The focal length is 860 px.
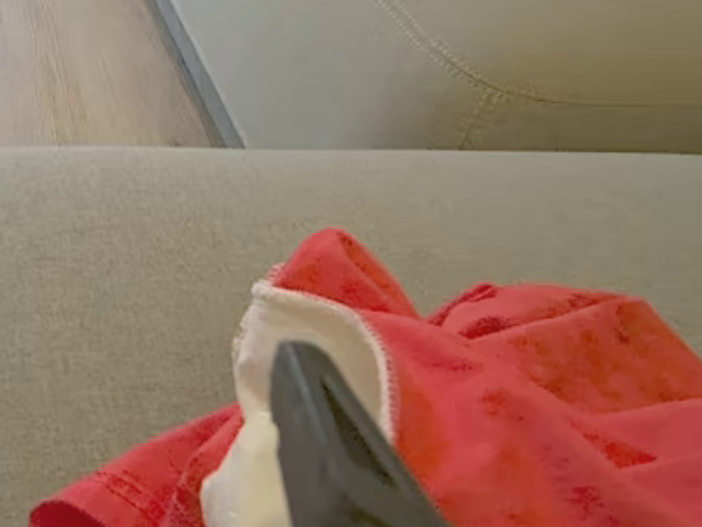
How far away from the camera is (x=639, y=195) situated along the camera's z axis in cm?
52.6

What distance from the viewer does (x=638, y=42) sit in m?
0.712

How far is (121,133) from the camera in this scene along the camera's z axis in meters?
1.081

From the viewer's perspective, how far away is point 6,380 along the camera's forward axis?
0.305 metres

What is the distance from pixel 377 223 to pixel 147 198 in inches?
4.34

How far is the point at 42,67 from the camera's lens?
3.784ft

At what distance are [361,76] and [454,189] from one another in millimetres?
277

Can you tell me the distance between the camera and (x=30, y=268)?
1.163ft

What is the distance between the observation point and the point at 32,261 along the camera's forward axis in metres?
0.358

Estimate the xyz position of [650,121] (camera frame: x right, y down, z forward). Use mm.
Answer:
(201, -100, 690)

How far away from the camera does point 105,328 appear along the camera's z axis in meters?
0.336

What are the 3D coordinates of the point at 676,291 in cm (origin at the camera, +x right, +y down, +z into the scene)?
(14.3, 1.2, 45.9)

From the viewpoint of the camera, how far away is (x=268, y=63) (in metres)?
0.874

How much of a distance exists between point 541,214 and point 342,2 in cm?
36.3

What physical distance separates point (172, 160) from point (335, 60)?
35.0 centimetres

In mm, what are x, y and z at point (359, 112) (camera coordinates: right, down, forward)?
(6, -121, 734)
